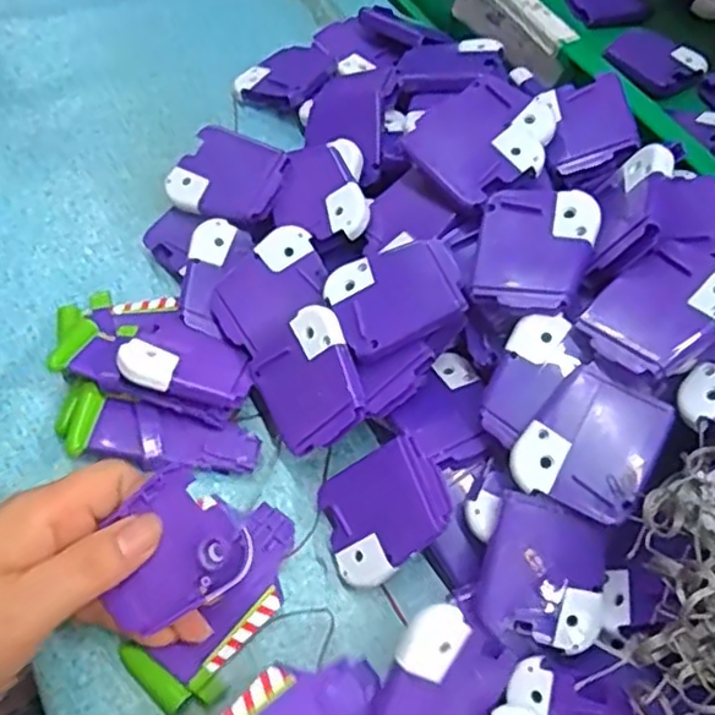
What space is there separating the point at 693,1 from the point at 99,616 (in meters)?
0.592

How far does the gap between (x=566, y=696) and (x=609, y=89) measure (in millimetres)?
300

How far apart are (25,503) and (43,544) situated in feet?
0.056

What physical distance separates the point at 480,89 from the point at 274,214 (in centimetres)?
12.8

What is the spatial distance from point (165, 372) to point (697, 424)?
236 millimetres

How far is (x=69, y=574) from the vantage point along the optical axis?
27.3cm

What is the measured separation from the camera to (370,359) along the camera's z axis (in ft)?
1.134

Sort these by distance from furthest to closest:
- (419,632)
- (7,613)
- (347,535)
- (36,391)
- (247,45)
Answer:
(247,45) → (36,391) → (347,535) → (419,632) → (7,613)

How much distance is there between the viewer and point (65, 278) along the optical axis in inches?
16.53

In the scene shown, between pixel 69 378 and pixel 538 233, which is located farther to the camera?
pixel 69 378

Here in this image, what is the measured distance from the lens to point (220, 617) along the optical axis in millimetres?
321

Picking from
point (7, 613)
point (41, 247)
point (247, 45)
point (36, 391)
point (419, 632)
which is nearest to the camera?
point (7, 613)

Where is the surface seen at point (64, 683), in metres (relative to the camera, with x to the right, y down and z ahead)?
(-0.124, 0.138, 0.313)

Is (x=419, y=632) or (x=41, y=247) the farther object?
(x=41, y=247)

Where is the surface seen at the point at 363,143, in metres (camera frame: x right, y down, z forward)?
(0.003, -0.123, 0.426)

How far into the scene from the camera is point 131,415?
37.0 cm

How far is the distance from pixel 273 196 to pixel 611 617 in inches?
10.44

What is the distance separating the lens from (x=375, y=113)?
0.429m

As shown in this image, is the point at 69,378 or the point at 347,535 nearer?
the point at 347,535

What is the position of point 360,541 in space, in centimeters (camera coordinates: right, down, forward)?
(0.1, 8.3, 33.6)

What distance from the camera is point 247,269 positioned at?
1.264 feet

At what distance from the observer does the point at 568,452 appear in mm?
309

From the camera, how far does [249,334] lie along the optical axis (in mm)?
378
